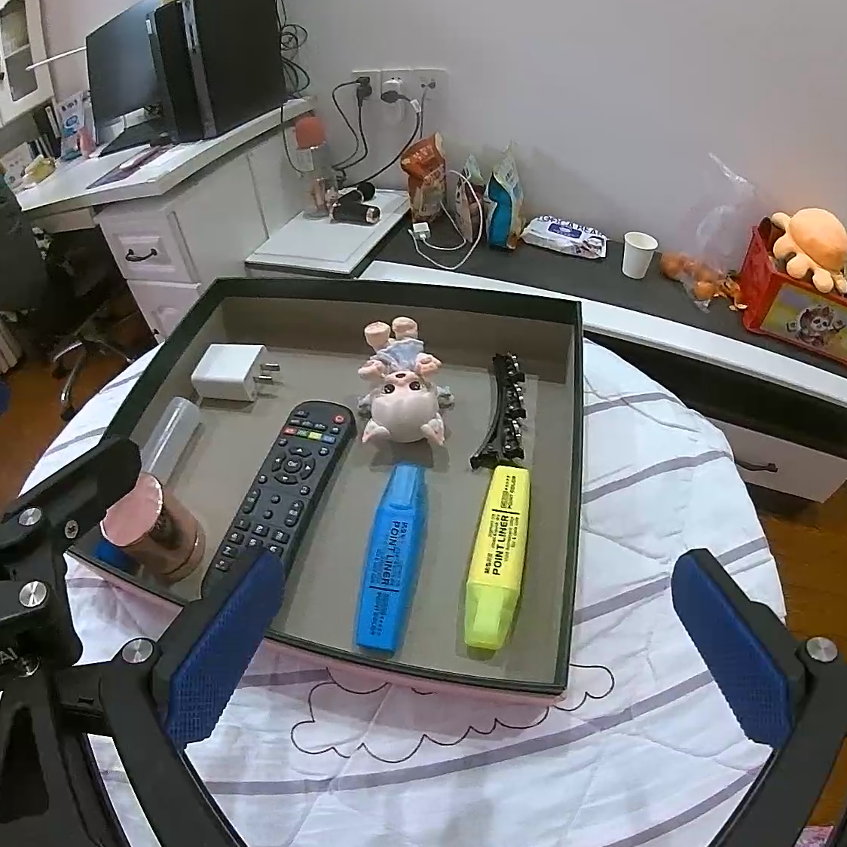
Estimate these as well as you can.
Operator: Reply with right or left: which side of the yellow highlighter at (x=500, y=554) is the white charger on in the image?
Robot: left
Operator: Should the black remote be slid right or left to be centred horizontally, assuming the camera doesn't move?
Robot: right
Operator: To reach the blue highlighter at (x=393, y=558), does the shallow box at (x=571, y=478) need to go left or right, judging by the image?
Robot: left
Operator: Is the yellow highlighter at (x=500, y=554) thinner than 2 inches across? Reply YES or NO.
Robot: YES
Operator: On screen, must the blue highlighter at (x=393, y=558) move down or up to reach the black hair clip?
Robot: up
